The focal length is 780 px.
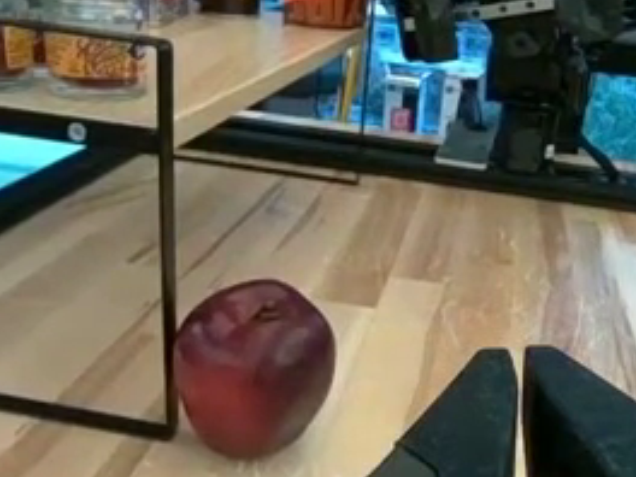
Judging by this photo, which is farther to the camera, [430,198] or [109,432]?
[430,198]

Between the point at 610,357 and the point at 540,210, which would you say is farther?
the point at 540,210

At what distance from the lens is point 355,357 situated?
1.485ft

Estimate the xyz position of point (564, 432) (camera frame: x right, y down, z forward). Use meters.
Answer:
(0.025, 0.019, 0.075)

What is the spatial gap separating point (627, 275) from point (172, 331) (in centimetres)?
37.8

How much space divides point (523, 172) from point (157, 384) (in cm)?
46.0

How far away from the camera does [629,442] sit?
6.9cm

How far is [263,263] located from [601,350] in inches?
9.47

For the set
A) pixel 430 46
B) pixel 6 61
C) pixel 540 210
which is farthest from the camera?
pixel 540 210

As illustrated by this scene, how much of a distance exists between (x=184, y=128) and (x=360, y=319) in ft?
0.641

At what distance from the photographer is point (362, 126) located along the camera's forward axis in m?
0.860

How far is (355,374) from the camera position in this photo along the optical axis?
433 mm

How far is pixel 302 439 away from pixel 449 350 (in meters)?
0.124

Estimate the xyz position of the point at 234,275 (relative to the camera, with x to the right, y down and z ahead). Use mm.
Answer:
(-54, 26, 546)

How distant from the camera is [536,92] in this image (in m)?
0.704

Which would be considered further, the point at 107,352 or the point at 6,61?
the point at 107,352

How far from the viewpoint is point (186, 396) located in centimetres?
34.6

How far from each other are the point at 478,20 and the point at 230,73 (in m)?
0.226

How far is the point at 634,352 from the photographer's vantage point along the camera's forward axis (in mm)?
468

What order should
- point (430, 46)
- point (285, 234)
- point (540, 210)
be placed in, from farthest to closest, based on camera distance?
1. point (540, 210)
2. point (285, 234)
3. point (430, 46)

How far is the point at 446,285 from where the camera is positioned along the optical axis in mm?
546

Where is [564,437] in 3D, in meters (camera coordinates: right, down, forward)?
(0.025, 0.020, 0.075)

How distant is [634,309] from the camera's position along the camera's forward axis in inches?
20.76
